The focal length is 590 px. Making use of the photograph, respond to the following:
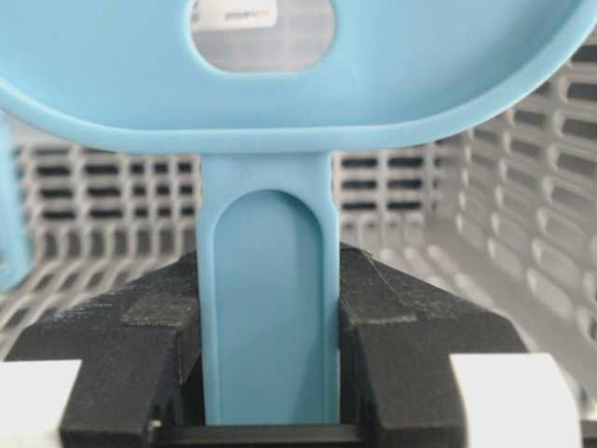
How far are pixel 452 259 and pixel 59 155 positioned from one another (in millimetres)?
245

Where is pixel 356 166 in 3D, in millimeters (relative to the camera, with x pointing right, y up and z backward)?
(44, 34, -379)

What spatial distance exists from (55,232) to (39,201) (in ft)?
0.074

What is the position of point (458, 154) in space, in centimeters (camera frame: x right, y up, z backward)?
(10.7, 4.1, -37.1)

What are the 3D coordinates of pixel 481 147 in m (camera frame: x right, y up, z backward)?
(0.114, 0.043, -0.349)

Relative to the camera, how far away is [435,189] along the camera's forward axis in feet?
1.268

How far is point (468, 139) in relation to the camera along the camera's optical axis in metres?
0.363

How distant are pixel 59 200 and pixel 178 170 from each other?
75 millimetres

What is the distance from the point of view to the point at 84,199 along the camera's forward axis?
358 millimetres

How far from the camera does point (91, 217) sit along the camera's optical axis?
0.367 m

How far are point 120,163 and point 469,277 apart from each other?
0.217 m

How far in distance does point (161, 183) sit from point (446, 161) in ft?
0.592

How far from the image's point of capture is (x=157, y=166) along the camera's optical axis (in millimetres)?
363

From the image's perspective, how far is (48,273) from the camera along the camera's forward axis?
35.4cm

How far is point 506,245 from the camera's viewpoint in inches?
12.42

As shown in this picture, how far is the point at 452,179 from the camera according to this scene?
376 millimetres

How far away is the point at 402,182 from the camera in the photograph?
1.262 ft

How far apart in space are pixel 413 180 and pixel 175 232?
0.156m
